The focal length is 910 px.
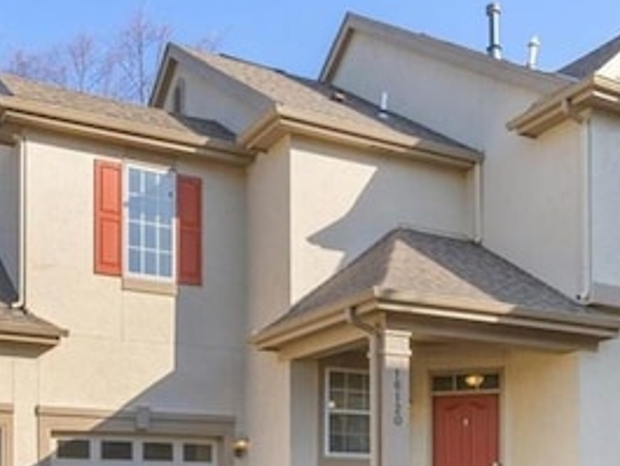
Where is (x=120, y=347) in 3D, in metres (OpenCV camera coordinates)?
(-2.62, 1.58, 12.25)

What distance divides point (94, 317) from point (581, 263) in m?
6.53

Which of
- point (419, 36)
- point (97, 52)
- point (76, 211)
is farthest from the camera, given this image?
point (97, 52)

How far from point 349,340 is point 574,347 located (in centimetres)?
306

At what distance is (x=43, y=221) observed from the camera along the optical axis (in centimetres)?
1198

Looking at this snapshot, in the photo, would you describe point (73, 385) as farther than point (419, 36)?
No

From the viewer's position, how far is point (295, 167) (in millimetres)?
12747

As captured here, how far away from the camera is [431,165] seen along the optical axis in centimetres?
1407

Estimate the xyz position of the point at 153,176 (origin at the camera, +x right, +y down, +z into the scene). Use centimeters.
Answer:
(-227, -81, 1305)

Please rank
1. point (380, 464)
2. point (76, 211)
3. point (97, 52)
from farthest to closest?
point (97, 52) > point (76, 211) > point (380, 464)

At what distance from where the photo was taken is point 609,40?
15212 mm

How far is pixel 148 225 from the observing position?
12.9 m

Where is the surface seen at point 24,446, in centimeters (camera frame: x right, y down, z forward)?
(-372, 277, 1131)

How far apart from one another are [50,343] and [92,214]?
6.28 feet

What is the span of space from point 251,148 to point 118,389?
13.3 feet

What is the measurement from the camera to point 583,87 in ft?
40.7

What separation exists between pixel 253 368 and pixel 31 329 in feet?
11.0

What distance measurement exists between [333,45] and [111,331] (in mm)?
7885

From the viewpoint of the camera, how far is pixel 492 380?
13.0 m

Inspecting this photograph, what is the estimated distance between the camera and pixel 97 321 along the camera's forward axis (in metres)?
12.1

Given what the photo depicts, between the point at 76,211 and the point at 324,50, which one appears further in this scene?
the point at 324,50

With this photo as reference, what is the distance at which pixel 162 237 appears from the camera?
1296cm

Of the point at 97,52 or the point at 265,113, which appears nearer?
the point at 265,113
